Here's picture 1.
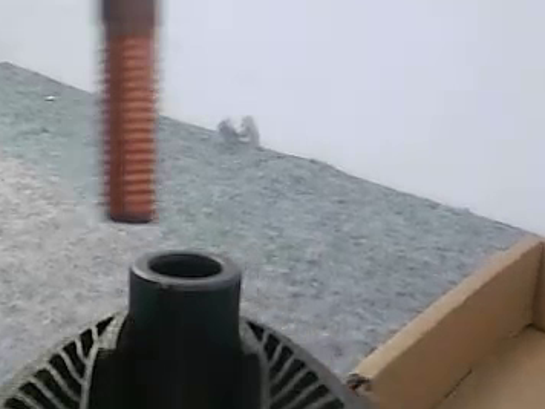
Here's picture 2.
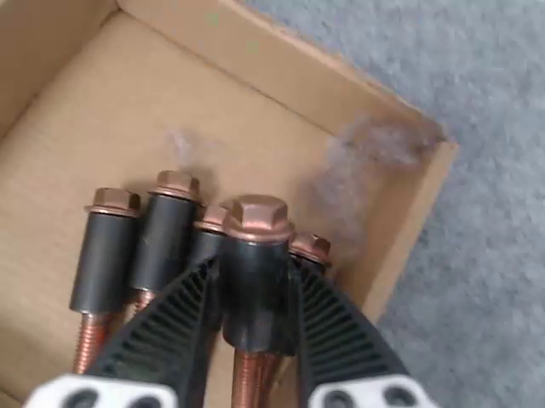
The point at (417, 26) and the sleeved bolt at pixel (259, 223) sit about 144 millimeters from each other.
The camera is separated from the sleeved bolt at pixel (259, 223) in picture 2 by 115 millimeters.
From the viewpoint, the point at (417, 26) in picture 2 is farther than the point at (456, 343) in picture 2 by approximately 34 millimeters.
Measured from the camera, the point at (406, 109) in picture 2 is 146 millimeters away.
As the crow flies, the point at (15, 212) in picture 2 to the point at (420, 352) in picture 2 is 174 millimeters.
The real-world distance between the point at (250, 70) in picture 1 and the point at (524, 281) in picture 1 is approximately 276 millimeters.
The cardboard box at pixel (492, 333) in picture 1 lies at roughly 269 millimeters from the camera.
